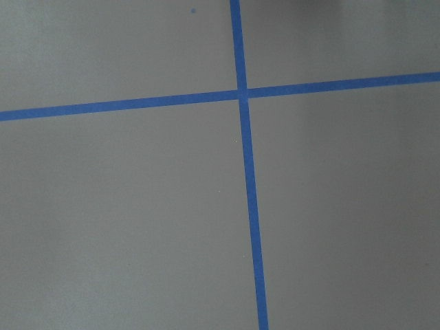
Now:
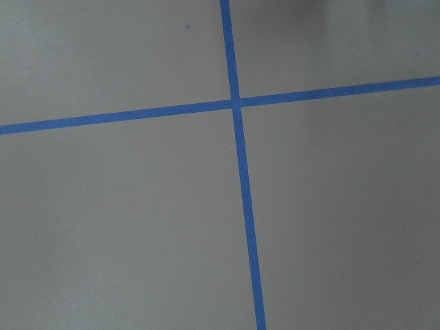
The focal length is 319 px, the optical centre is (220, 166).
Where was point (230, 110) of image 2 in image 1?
[236, 101]
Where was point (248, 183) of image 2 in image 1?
[253, 179]
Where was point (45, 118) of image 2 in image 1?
[40, 105]
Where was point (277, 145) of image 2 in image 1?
[285, 139]
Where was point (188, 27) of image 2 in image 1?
[193, 11]
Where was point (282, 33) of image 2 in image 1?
[294, 20]
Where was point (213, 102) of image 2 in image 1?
[218, 92]
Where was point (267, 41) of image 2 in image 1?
[277, 28]
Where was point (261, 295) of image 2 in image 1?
[264, 295]
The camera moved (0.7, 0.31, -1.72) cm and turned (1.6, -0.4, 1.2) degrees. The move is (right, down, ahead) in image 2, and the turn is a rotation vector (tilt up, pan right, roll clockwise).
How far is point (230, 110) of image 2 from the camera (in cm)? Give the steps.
Match in image 1: (236, 101)
Lens distortion: small
Corrected for the turn = (236, 101) rotated by (-1.6, 0.4, -1.2) degrees = (237, 110)
Shift in x = 237 - 230 = 7 px, too small to triangulate
Depth ≈ 35.4 cm
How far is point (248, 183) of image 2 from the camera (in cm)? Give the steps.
Match in image 1: (253, 179)
Lens distortion: small
Corrected for the turn = (253, 179) rotated by (-1.6, 0.4, -1.2) degrees = (256, 187)
Shift in x = 256 - 248 = 8 px, too small to triangulate
Depth ≈ 35.3 cm
